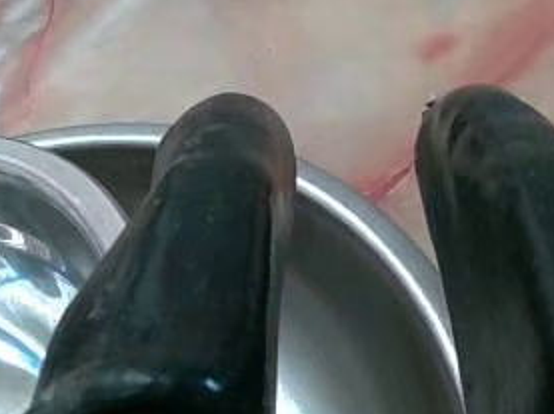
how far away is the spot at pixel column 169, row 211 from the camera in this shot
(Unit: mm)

Approx. 70 mm

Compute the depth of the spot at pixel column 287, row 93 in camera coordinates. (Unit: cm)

Approx. 22.8 cm

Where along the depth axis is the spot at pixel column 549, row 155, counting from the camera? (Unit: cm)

Approx. 7.4 cm

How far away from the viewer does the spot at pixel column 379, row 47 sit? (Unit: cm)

Approx. 23.6 cm

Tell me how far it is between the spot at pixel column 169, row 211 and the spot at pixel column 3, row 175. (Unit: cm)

Approx. 8.8 cm

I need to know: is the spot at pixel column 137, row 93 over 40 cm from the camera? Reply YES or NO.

NO

